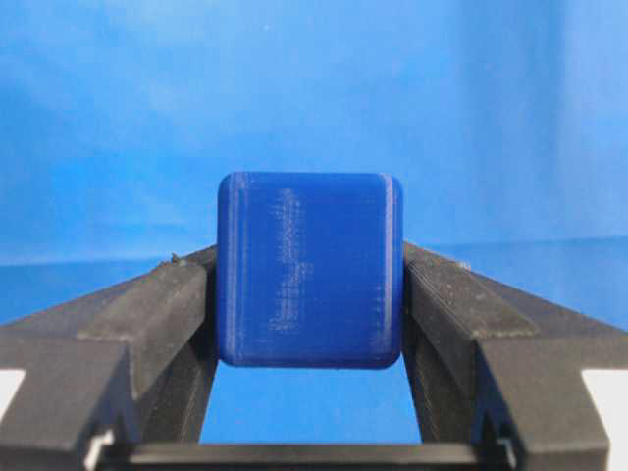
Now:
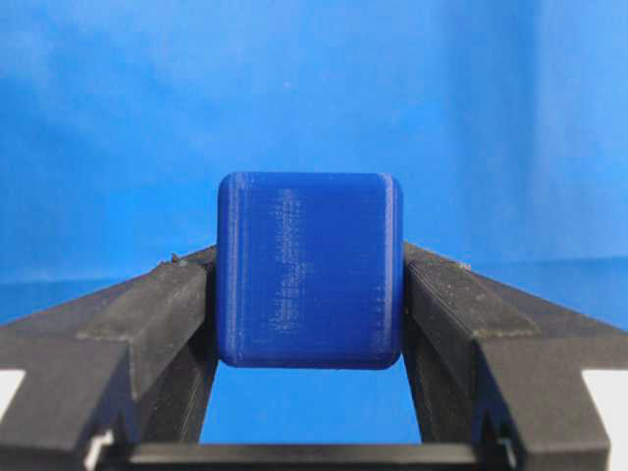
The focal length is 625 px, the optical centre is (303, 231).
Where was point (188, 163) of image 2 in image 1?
[155, 127]
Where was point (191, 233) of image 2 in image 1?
[159, 209]
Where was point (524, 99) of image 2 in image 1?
[548, 50]
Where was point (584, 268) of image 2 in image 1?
[619, 247]
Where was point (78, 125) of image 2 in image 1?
[27, 83]
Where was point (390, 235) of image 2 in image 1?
moved
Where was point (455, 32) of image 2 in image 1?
out of view
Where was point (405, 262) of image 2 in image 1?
on the gripper
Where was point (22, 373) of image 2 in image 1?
on the gripper
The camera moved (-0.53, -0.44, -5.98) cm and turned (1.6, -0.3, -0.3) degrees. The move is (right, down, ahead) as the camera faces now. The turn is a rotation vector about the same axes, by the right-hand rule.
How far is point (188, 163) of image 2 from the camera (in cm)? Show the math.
Match in image 1: (155, 127)
Lens distortion: small
Corrected for the turn = (155, 127) rotated by (-1.6, 0.3, 0.3) degrees = (160, 144)
Disparity in x = 160 - 188 = -28 px
Pixels from centre = 160 - 303 = -143 px
Depth = (focal length * move right - pixels from centre * move ahead) / disparity = (625 * (-0.53) - (-143) * (-5.98)) / (-28) = (-331.25 - 855.14) / (-28) = -1186.39 / (-28) = 42.4 cm
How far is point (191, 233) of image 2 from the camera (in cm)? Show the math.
Match in image 1: (159, 209)
Lens distortion: small
Corrected for the turn = (159, 209) rotated by (-1.6, 0.3, 0.3) degrees = (163, 226)
Disparity in x = 163 - 191 = -28 px
Pixels from centre = 163 - 303 = -140 px
Depth = (focal length * move right - pixels from centre * move ahead) / disparity = (625 * (-0.53) - (-140) * (-5.98)) / (-28) = (-331.25 - 837.2) / (-28) = -1168.45 / (-28) = 41.7 cm
